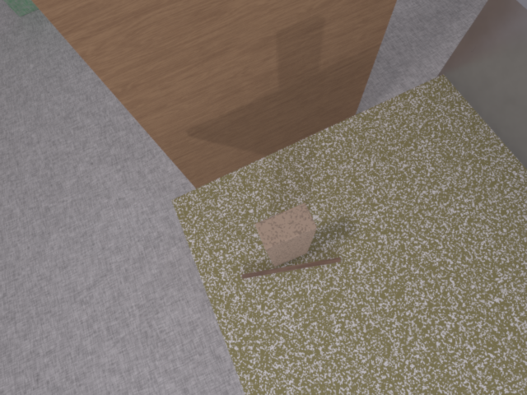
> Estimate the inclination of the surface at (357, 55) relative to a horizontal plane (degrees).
90°.
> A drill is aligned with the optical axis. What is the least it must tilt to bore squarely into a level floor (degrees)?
19°.
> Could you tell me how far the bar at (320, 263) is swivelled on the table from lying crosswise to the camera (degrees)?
9°.
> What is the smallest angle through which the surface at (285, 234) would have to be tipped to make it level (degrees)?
0°.
